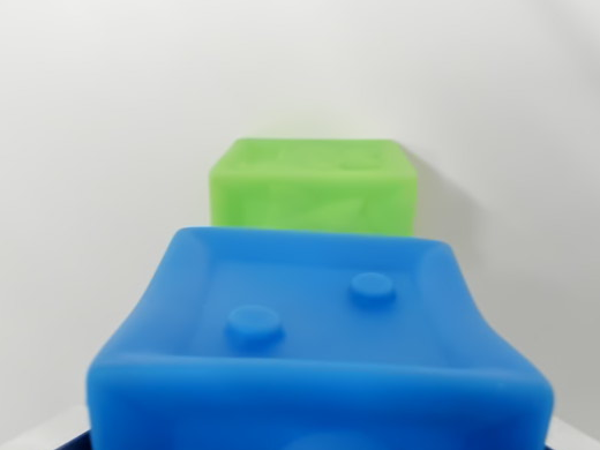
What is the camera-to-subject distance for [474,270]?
20.7cm

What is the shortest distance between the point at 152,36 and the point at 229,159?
2.11 inches

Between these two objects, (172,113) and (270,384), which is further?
(172,113)

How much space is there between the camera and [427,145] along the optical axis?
0.20m

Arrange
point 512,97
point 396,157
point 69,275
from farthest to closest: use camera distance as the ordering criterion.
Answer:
point 69,275
point 512,97
point 396,157

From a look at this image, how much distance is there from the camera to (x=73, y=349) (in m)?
0.22

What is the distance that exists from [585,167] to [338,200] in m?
0.10

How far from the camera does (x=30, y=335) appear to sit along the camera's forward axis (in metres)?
0.22

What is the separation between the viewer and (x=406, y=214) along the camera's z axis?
0.15 meters

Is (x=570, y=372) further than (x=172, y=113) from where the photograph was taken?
Yes

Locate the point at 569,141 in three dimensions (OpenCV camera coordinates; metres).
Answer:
(0.090, -0.028, 0.193)

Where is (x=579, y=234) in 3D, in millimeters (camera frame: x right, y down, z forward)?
(98, 3, 202)

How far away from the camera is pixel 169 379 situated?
0.244ft

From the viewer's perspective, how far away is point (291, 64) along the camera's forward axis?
0.621 ft

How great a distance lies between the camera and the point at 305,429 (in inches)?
2.97

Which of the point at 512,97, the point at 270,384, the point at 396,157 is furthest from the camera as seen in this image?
the point at 512,97

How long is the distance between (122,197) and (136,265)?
0.03m

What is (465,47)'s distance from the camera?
0.609ft

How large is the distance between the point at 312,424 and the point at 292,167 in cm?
9.2

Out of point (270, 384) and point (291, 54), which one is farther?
point (291, 54)

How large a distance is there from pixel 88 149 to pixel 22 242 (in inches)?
1.66

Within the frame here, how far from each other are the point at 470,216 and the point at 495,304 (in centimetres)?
3.5

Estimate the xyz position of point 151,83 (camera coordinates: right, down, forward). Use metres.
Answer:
(-0.048, -0.046, 0.193)
